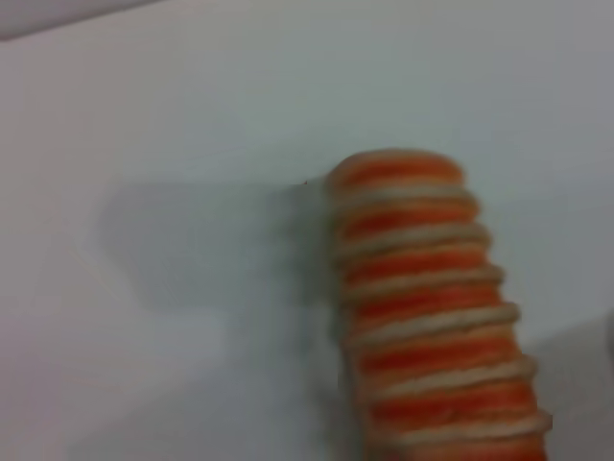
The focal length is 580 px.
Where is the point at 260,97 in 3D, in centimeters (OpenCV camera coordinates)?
(-1.8, -6.2, 26.7)

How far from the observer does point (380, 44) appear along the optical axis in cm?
28.2

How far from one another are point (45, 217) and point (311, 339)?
0.389ft

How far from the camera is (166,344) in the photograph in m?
0.225

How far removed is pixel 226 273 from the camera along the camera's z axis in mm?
237

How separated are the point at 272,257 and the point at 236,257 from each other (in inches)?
0.59

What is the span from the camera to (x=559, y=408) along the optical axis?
22.8 cm

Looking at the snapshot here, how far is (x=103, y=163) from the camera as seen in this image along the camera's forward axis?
0.820ft

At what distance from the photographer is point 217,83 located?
0.880ft

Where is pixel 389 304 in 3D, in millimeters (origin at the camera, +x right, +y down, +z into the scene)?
(30, 24, 197)

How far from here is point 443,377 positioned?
183 mm

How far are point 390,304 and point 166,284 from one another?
0.300 feet

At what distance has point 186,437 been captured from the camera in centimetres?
21.4

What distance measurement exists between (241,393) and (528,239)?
0.136 m

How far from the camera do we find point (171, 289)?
23.3cm

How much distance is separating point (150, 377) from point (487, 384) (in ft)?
0.396

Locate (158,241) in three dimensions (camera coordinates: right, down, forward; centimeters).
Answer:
(-5.8, 0.3, 24.0)

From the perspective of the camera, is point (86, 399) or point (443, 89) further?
point (443, 89)

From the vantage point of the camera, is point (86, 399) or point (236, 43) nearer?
point (86, 399)

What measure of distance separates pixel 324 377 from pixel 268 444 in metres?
0.032

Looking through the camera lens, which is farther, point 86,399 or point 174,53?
point 174,53
